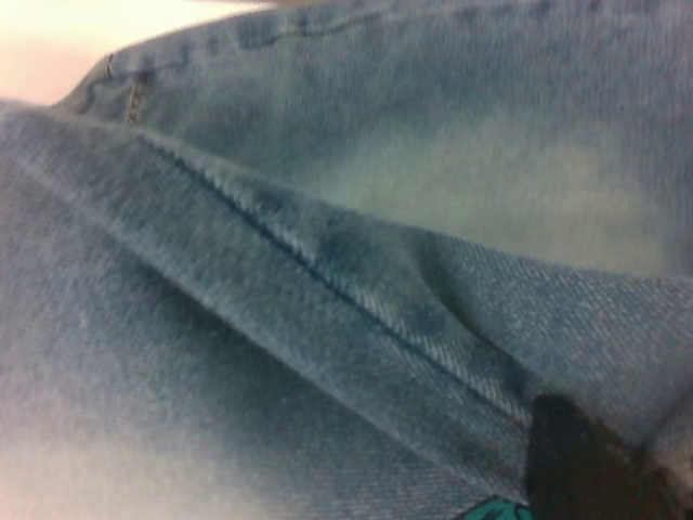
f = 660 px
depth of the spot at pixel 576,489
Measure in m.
0.092 meters.
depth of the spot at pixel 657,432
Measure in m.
0.115 meters.
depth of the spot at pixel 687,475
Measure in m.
0.107 meters.
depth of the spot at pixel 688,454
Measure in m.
0.106 meters.
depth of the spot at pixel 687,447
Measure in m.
0.107 meters.
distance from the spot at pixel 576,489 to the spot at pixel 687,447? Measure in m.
0.027 meters.
